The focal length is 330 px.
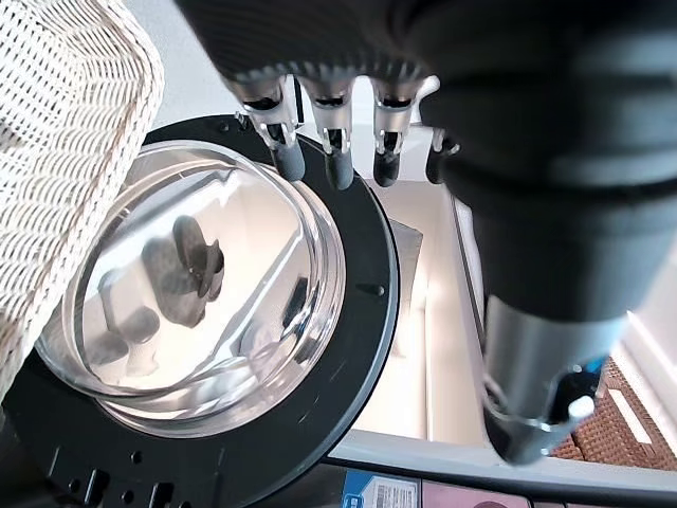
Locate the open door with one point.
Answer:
(200,296)

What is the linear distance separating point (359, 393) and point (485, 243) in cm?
25.6

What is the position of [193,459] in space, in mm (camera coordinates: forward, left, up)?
(283, 128, -158)

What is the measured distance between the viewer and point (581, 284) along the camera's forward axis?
55 mm

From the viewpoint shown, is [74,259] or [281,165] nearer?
[281,165]

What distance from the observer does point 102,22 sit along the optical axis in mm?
259

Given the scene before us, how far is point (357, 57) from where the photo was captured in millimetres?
73

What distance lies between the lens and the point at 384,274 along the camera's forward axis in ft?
1.088

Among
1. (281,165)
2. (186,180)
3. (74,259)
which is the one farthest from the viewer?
(186,180)

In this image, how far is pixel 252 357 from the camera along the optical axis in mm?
297

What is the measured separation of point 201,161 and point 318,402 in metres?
0.250

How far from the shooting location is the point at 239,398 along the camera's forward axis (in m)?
0.290

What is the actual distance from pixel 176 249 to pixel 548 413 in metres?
0.332

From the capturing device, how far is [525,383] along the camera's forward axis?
70 millimetres

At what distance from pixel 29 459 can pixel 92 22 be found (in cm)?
37.7

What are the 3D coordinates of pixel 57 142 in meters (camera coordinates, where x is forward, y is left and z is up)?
(0.279, 0.241, 0.110)

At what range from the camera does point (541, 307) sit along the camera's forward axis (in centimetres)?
6.0

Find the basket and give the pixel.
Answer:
[65,128]
